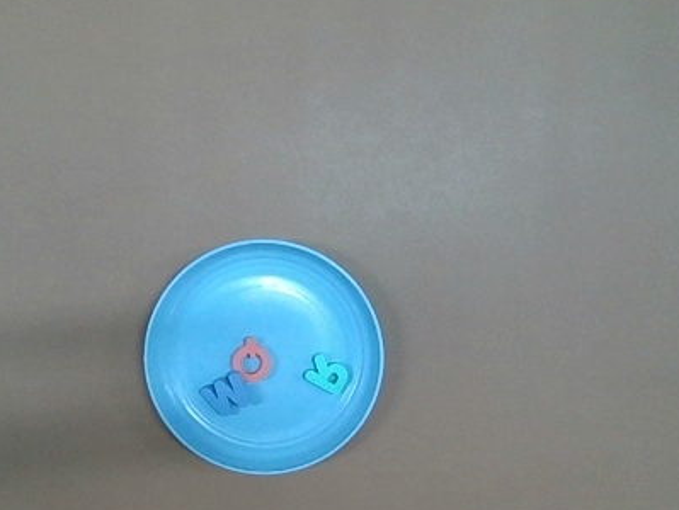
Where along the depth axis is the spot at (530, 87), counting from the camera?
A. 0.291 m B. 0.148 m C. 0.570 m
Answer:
C.
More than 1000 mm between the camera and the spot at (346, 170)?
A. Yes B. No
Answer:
B.
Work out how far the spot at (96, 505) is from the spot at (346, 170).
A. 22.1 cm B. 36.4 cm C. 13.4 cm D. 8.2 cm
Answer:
B.
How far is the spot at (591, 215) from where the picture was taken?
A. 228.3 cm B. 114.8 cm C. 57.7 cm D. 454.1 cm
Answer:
C.
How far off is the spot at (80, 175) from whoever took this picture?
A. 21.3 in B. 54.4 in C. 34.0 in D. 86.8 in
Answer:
A.
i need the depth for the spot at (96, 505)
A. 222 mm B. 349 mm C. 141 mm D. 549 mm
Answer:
D.
